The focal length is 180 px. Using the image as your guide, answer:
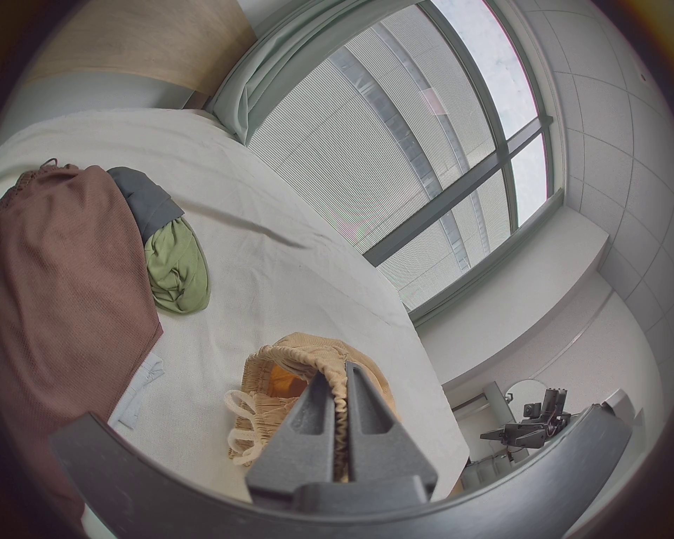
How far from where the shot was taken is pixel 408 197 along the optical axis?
4.359ft

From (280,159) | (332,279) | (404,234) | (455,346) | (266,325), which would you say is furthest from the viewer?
(455,346)

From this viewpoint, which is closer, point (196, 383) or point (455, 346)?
point (196, 383)

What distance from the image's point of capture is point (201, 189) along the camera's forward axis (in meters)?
0.349

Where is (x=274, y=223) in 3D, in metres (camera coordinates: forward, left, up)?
(0.558, 0.199, 0.149)

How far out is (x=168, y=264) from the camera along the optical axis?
18.5 centimetres

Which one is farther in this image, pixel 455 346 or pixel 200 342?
pixel 455 346

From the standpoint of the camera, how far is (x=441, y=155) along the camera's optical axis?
3.754 feet

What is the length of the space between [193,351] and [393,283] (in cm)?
172.1

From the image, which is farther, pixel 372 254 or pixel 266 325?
pixel 372 254

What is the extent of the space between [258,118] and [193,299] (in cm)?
102.8

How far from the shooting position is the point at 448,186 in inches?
52.13

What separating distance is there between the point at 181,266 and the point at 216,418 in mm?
197

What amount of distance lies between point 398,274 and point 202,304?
166.0 cm

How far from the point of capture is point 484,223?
149.7 centimetres

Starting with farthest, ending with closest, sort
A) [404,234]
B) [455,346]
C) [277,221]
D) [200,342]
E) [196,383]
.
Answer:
[455,346] > [404,234] > [277,221] > [200,342] > [196,383]

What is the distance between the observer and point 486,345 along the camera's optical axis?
1445mm

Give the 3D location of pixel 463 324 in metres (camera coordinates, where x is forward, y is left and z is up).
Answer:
(1.701, -1.386, -0.599)

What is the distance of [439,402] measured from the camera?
711 mm

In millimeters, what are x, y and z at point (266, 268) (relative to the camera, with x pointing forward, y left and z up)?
(401, 159, 4)

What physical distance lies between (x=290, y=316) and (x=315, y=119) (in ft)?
3.594

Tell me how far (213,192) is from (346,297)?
52.8cm

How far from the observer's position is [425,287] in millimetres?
1867
